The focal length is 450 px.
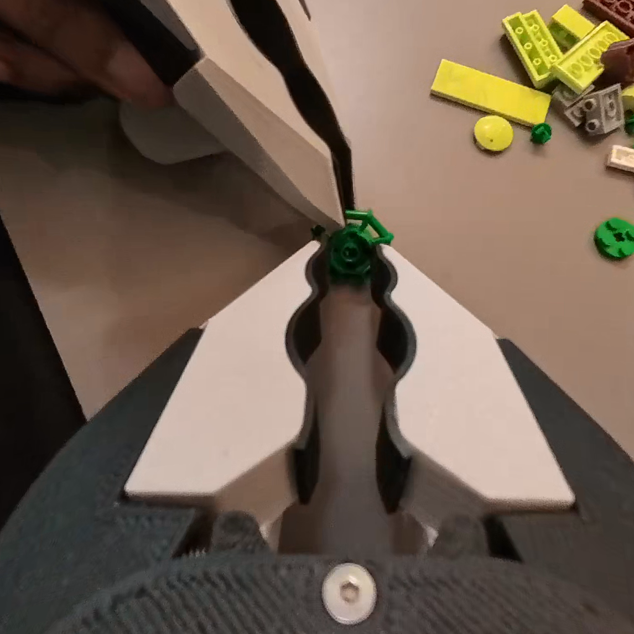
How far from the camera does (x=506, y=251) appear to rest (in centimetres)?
16.5

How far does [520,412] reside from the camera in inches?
2.97

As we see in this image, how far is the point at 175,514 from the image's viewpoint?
0.066m

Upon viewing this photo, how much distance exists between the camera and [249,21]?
133mm

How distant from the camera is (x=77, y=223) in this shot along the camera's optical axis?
0.173 metres

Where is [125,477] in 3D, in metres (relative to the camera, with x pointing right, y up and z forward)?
(-0.028, -0.023, 0.070)

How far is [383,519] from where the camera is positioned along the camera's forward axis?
5.94 inches

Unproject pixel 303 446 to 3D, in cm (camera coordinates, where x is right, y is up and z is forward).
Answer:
(-0.2, -2.0, 7.3)

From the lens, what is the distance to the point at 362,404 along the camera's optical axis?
0.158 metres

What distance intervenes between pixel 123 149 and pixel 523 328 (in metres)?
0.168

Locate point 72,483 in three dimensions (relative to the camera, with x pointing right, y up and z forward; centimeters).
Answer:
(-3.5, -2.4, 7.0)

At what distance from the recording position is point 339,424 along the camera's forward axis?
0.157m

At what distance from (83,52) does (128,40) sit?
0.020 meters

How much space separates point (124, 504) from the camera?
0.221 ft
